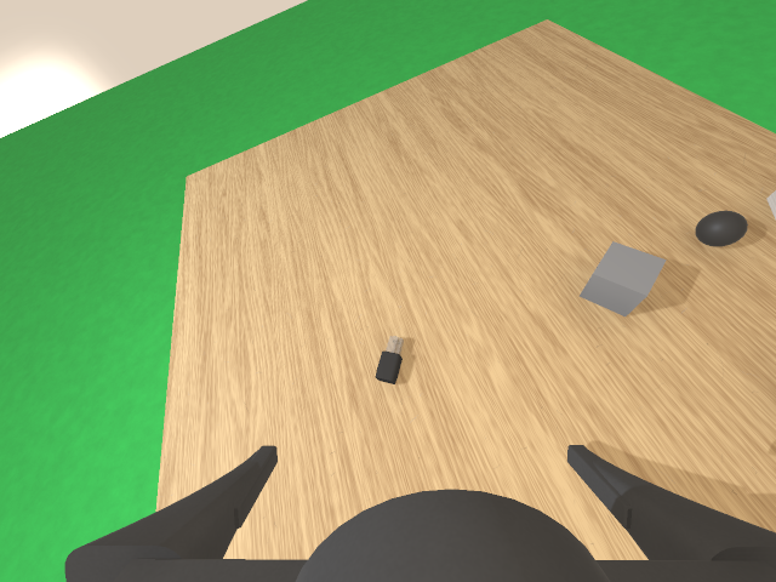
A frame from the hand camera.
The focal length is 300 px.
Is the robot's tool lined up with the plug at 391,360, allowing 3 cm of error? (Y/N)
Y

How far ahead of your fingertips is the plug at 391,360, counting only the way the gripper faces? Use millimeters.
~138 mm

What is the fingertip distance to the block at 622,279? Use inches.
~8 in

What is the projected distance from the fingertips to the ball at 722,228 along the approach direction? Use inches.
~5 in

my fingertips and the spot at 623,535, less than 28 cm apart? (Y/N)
Y

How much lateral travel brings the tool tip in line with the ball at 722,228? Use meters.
right by 0.24 m

